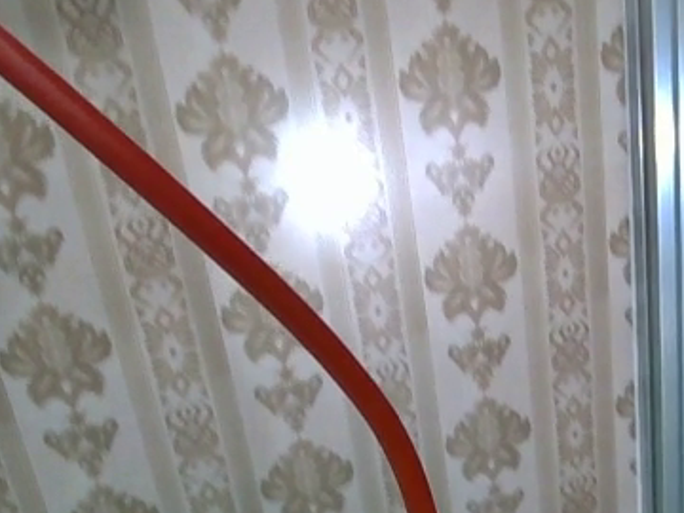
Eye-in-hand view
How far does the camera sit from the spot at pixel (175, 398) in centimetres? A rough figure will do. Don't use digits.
fifty-two centimetres

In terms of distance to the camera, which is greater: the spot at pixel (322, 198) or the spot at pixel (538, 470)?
the spot at pixel (538, 470)

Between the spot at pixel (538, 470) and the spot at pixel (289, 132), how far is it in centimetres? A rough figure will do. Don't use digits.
thirty-three centimetres

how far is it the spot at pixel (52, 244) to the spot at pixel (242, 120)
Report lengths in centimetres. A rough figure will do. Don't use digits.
fourteen centimetres

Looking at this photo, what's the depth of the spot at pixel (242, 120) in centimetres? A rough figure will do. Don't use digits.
forty-eight centimetres

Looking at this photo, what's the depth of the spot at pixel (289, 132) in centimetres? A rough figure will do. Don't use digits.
forty-eight centimetres

